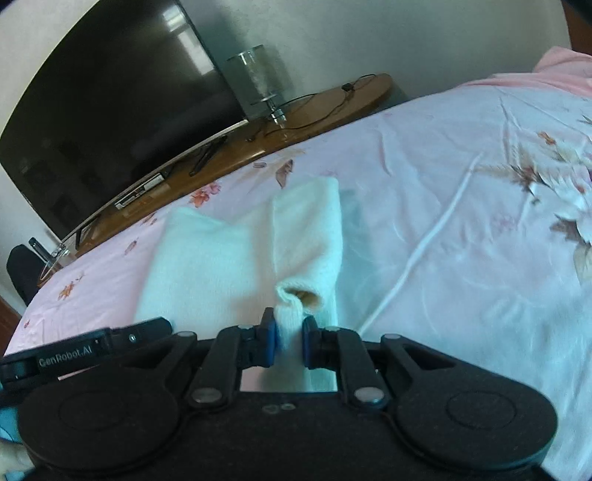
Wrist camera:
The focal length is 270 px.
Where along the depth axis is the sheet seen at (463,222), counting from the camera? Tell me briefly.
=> Somewhere near 7.4 in.
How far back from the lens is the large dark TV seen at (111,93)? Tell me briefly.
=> It's about 26.9 in away.
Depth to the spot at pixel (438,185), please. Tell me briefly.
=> Looks like 8.9 in.
